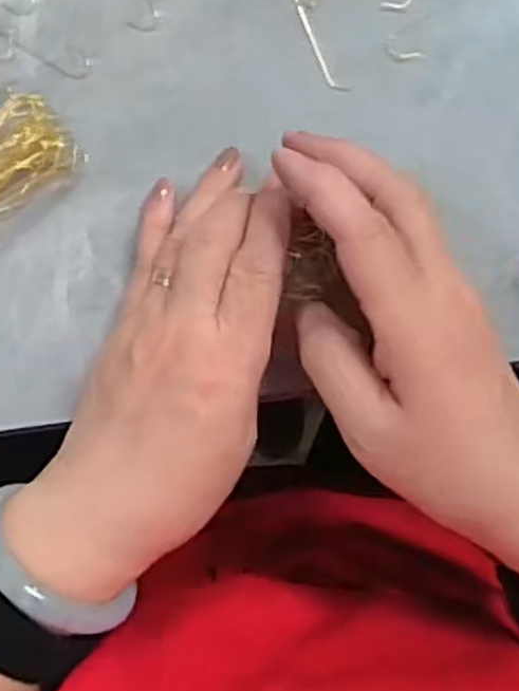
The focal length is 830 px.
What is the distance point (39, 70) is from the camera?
33.9 cm

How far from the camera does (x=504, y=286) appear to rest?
1.123 ft

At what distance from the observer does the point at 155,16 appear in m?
0.340

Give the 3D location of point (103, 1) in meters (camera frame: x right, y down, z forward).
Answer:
(-0.067, -0.147, 0.340)

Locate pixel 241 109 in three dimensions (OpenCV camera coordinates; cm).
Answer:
(-0.8, -9.9, 33.9)

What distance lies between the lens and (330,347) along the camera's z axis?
0.950 ft

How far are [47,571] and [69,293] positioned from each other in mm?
113

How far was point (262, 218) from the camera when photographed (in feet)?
0.993

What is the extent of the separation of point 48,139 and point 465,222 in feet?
0.569

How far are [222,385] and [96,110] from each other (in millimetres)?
136

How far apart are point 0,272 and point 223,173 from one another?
4.09 inches

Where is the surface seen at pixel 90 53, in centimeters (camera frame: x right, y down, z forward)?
(-7.2, -12.4, 34.0)

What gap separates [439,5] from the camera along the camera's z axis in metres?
0.337

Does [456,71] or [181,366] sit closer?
[181,366]

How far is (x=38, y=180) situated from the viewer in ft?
1.087

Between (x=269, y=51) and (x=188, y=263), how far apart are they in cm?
10.5

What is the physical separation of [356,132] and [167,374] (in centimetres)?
13.0

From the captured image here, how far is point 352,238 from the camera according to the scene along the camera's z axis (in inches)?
10.79

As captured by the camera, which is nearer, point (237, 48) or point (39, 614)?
point (39, 614)

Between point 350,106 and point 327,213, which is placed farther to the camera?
point 350,106

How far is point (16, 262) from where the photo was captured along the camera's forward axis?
344 millimetres
